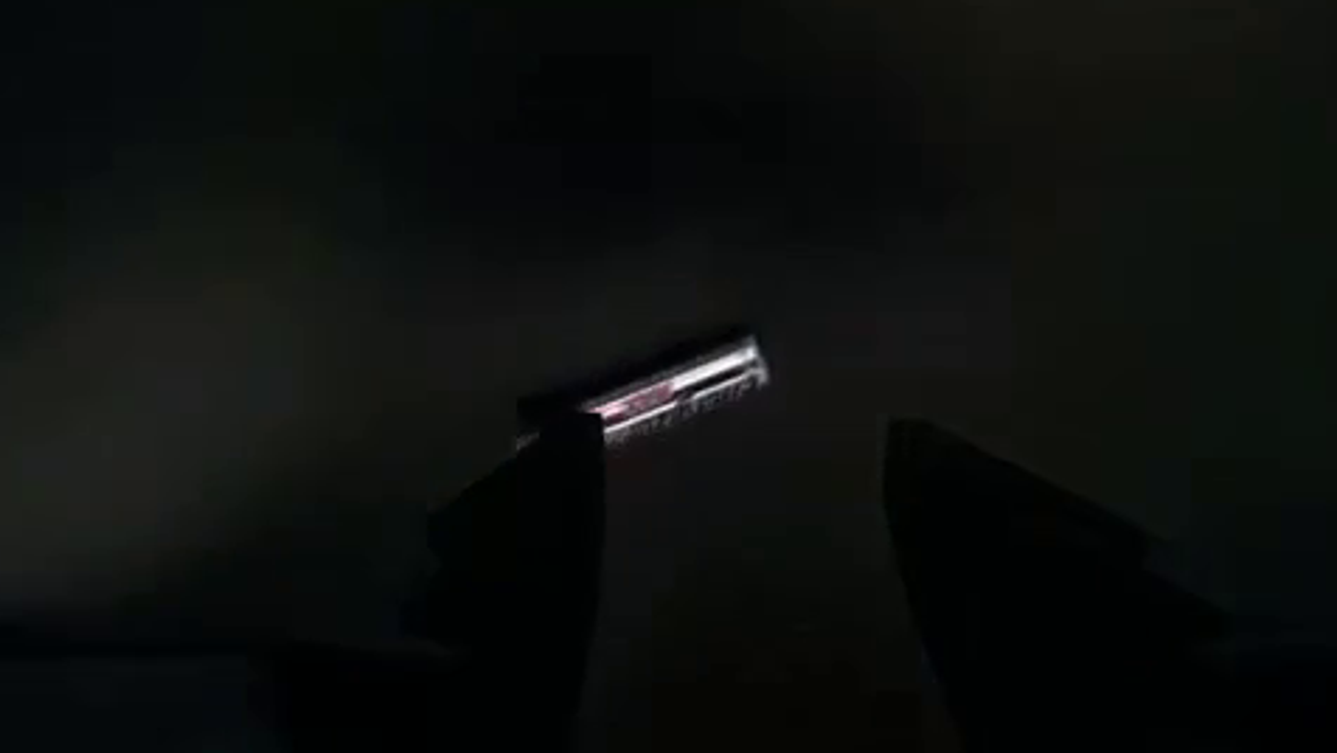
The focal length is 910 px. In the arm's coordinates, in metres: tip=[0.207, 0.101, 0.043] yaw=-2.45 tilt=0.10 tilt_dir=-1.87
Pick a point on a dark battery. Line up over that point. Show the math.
Dark battery: at (667, 391)
Where the gripper would land: (691, 320)
Offset right in the image ≈ -0.004 m
Offset up in the image ≈ -0.012 m
Image right, in the arm's axes = (cos(yaw), sin(yaw)) = (cos(-2.45), sin(-2.45)) = (-0.770, -0.638)
Image up, in the arm's axes = (-sin(yaw), cos(yaw)) = (0.638, -0.770)
Move = offset right × image right + offset up × image up = -0.004 × (-0.770, -0.638) + (-0.012) × (0.638, -0.770) = (-0.005, 0.012) m
Target = tip + move = (0.207, 0.101) + (-0.005, 0.012) = (0.202, 0.113) m
Distance to move = √((-0.005)² + 0.012²) = 0.013 m
Lined up to begin with (within 0.02 m)? 0.013 < 0.02, so yes
